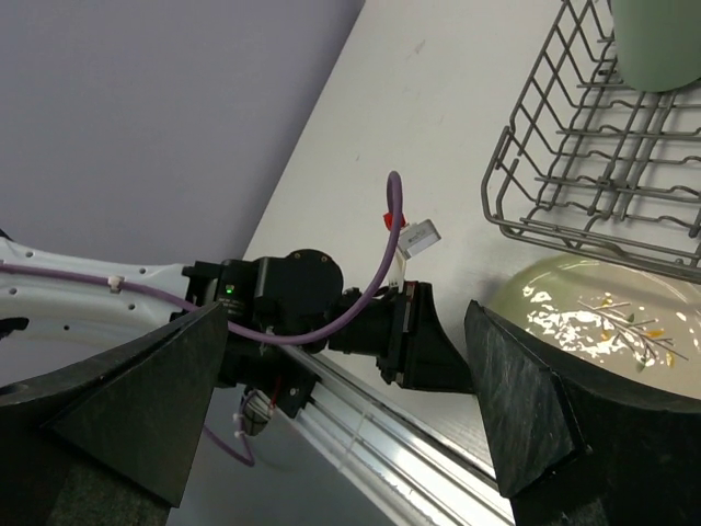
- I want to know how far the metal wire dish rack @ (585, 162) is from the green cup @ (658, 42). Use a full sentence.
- Taking depth into account, the metal wire dish rack @ (585, 162) and the green cup @ (658, 42) are 0.118 m apart.
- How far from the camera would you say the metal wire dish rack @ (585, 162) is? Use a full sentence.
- The distance from the camera to the metal wire dish rack @ (585, 162) is 0.442 m.
